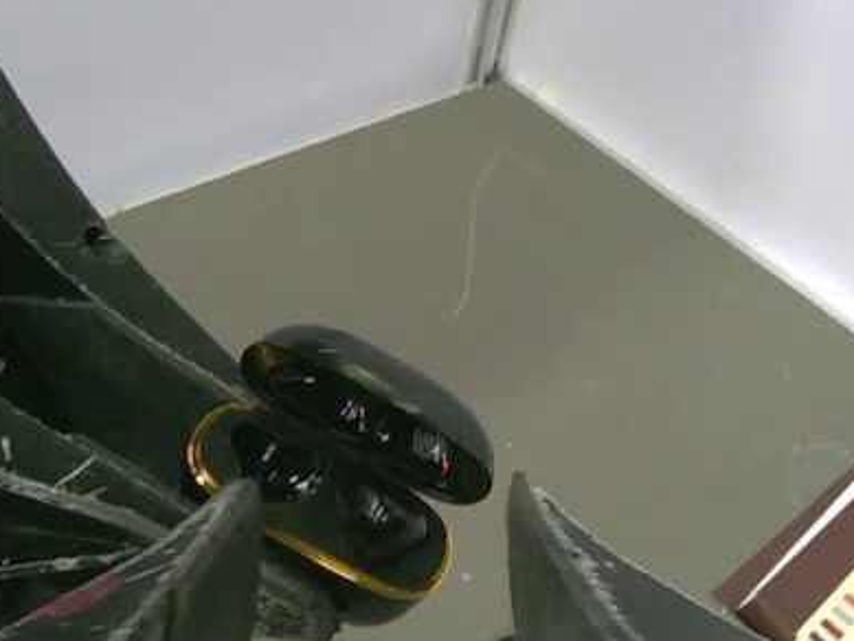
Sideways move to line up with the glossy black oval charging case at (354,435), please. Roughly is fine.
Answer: left: 6 mm
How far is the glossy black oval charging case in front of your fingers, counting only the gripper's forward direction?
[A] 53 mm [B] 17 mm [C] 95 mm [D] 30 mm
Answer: [B] 17 mm
